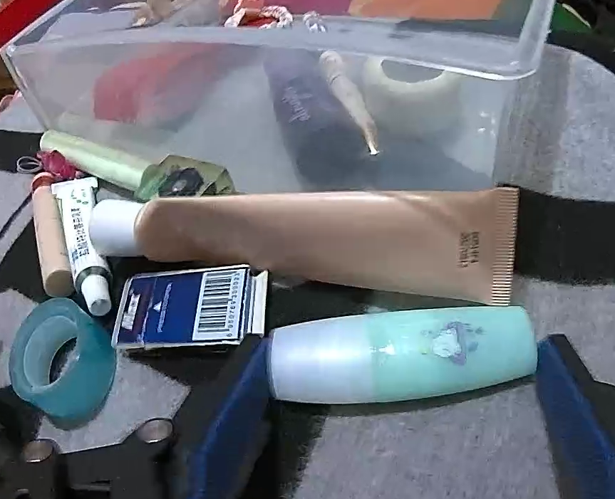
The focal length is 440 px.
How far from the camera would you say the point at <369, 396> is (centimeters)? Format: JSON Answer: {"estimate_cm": 10.7}
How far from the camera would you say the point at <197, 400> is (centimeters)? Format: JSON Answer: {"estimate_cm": 9.1}
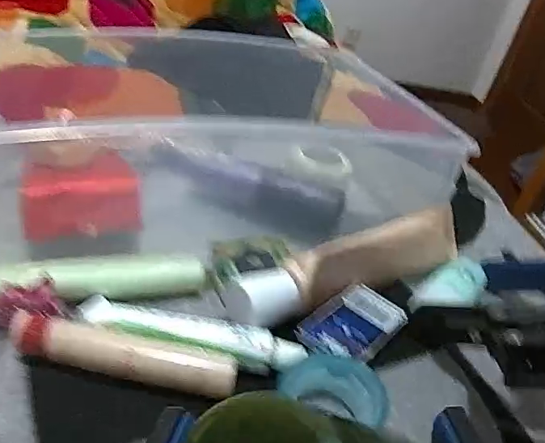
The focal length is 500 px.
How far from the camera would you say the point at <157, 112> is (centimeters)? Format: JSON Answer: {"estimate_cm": 33.2}
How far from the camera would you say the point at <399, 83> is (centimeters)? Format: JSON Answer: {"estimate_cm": 234.1}
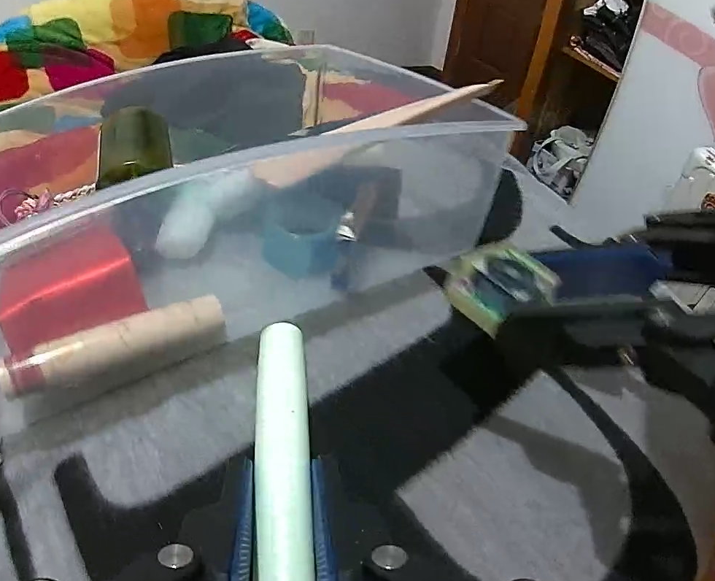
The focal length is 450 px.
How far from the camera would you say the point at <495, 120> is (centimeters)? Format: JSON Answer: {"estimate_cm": 19.3}
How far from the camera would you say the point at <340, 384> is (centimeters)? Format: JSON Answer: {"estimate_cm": 15.2}
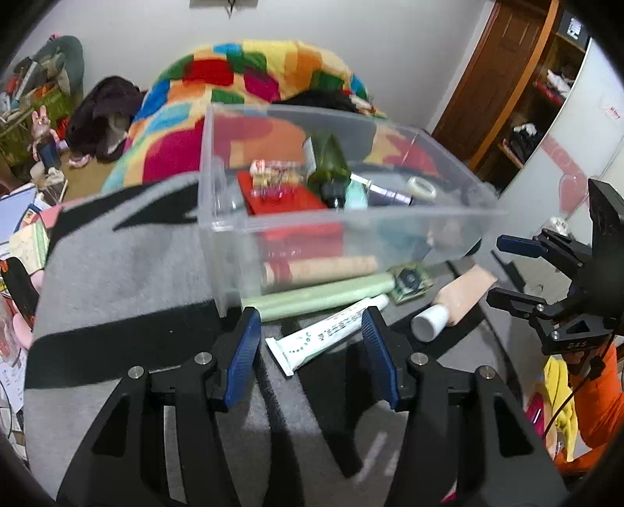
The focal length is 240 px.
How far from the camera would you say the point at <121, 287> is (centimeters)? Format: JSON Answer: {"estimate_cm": 12.3}
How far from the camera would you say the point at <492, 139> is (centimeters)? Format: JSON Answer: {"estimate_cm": 97.4}
